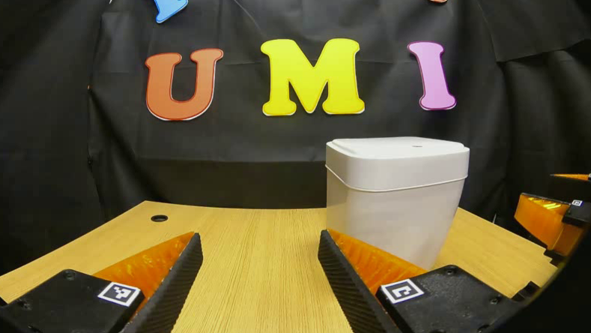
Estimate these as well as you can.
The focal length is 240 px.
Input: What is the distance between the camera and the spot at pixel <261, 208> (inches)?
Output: 28.9 in
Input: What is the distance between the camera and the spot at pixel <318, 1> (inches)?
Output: 26.4 in
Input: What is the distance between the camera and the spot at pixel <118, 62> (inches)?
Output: 23.9 in
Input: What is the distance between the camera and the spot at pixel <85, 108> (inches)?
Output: 23.1 in
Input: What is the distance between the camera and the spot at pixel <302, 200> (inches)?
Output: 29.1 in
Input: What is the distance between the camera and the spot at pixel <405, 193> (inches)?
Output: 10.0 in
